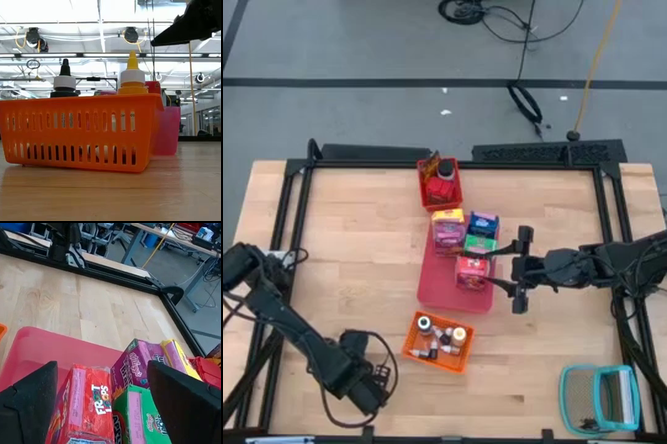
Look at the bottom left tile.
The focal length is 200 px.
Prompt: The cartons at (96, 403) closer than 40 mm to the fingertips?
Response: no

